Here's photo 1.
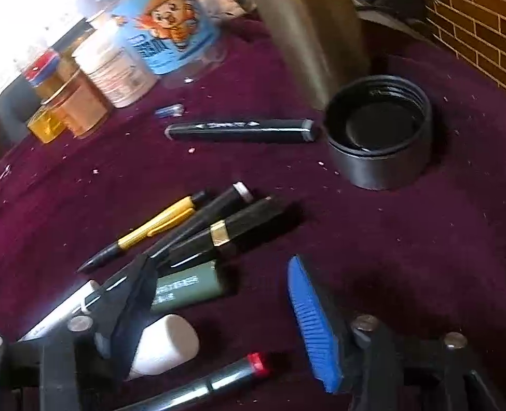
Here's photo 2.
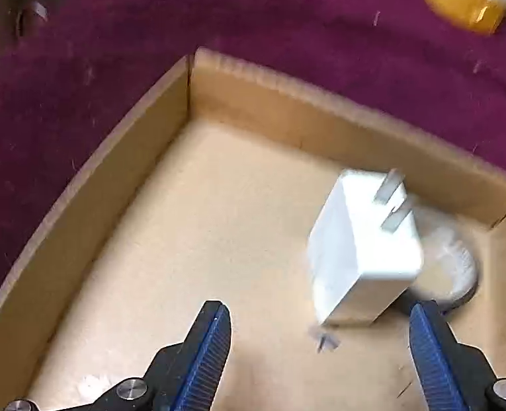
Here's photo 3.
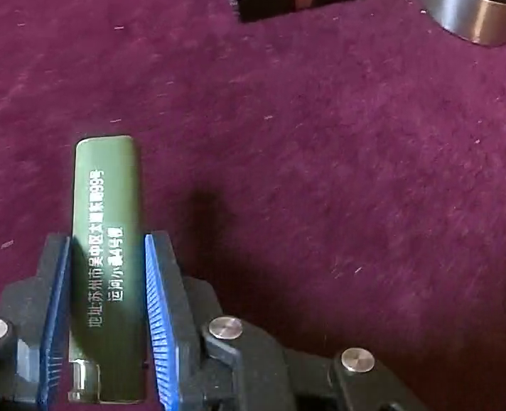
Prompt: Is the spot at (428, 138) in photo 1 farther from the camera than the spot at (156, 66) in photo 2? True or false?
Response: false

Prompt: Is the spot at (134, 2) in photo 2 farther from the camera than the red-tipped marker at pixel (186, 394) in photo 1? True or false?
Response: true

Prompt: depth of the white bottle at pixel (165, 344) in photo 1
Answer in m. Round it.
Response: about 0.14 metres

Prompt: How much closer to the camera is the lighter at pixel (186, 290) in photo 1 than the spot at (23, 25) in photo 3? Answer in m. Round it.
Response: 0.05 metres

